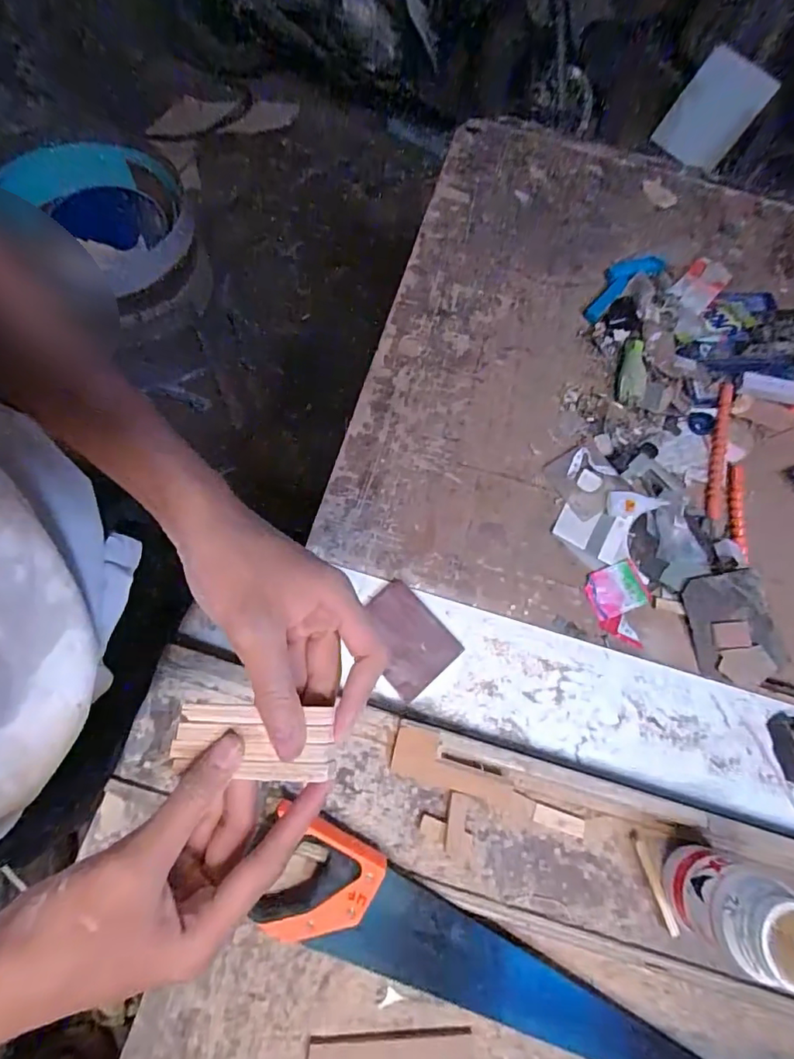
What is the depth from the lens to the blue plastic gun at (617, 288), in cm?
76.4
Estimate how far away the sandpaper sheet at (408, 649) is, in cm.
58.6
